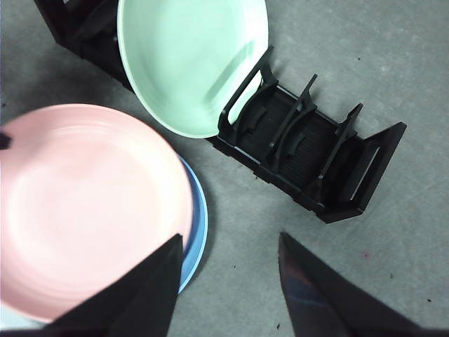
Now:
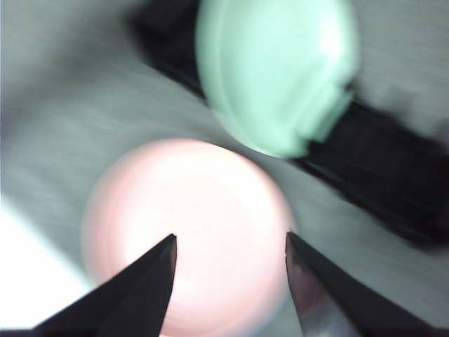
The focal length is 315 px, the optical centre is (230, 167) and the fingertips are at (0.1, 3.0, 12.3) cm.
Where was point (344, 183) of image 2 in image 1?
[254, 161]
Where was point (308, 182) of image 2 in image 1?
[224, 162]
